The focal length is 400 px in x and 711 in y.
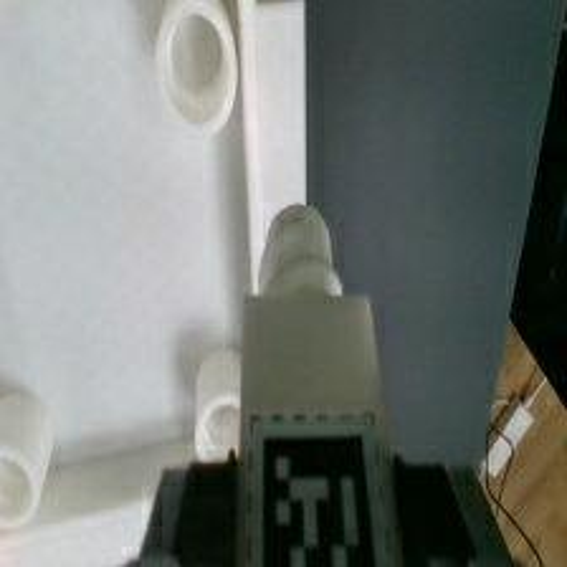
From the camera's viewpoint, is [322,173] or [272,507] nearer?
[272,507]

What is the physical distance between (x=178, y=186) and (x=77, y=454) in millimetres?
117

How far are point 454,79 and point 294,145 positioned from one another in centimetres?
9.7

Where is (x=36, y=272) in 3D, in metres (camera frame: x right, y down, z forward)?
(-0.128, -0.002, 0.204)

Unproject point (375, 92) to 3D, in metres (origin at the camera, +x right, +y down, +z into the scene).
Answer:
(0.047, -0.055, 0.212)

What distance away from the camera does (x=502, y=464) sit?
1.447 metres

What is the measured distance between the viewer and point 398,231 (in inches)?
9.44

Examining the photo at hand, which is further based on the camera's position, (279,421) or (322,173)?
(322,173)

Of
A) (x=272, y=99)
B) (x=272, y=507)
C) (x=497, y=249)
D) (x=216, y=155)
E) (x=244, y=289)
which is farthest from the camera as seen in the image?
(x=497, y=249)

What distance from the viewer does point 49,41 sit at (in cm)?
17.6

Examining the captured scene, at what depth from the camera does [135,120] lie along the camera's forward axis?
192 millimetres

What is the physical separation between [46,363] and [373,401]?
20.4 centimetres

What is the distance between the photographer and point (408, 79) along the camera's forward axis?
0.213 m

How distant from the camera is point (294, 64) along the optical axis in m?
0.175

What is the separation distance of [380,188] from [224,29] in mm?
105

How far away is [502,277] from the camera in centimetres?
26.5

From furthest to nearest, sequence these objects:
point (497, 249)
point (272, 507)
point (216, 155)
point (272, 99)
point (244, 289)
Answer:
point (497, 249) → point (244, 289) → point (216, 155) → point (272, 99) → point (272, 507)

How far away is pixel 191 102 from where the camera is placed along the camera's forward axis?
0.183 m

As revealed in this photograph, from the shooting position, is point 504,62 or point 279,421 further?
point 504,62

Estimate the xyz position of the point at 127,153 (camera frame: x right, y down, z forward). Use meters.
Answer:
(-0.078, -0.035, 0.196)

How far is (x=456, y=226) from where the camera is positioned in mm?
246

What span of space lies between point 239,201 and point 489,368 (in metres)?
0.195
